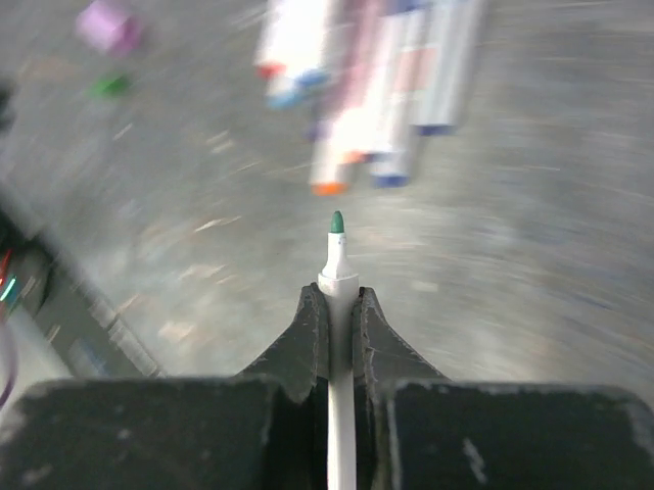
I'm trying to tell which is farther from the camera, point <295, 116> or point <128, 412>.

point <295, 116>

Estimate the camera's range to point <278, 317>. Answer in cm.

29.5

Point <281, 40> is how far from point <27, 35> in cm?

29.5

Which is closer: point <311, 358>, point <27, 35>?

point <311, 358>

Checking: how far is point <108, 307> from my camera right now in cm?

40.7

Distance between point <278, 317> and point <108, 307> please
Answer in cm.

19.9

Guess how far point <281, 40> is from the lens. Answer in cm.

24.1

